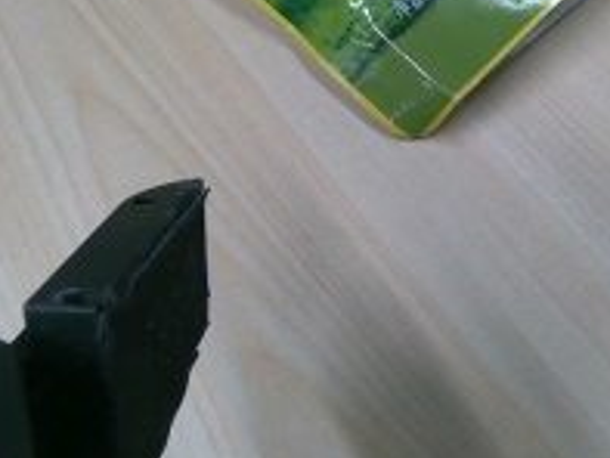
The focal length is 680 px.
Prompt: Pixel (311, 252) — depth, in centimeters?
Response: I'd estimate 15.0 centimeters.

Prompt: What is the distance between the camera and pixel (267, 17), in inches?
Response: Somewhere near 6.9 inches.

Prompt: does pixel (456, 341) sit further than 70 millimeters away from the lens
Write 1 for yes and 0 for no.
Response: 1

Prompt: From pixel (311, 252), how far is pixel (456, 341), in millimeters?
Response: Straight line: 37 millimeters.

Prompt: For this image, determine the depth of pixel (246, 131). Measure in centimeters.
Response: Pixel (246, 131) sits about 16.4 centimeters away.

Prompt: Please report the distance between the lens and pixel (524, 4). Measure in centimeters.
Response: Around 14.4 centimeters.

